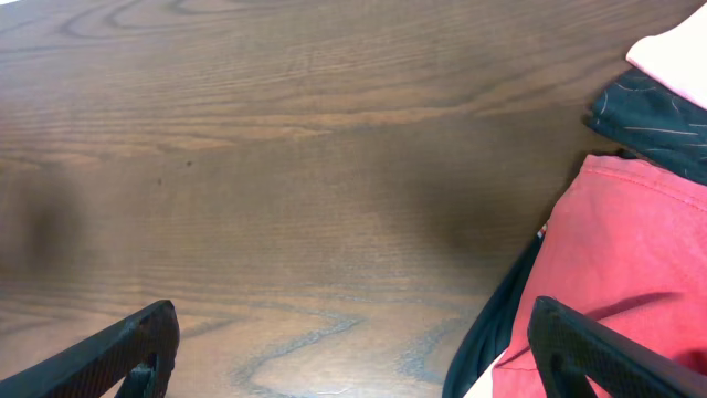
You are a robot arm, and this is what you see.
The gripper needs to line up with the navy garment located at column 644, row 116; what side-to-side move does that take (cm)?
Right: 23.2cm.

What depth would a depth sensor at the camera report for the navy garment located at column 644, row 116 (cm)?
About 28.1cm.

Gripper vs the navy garment located at column 644, row 116 in the camera picture: move up or move down to point straight at it?
Up.

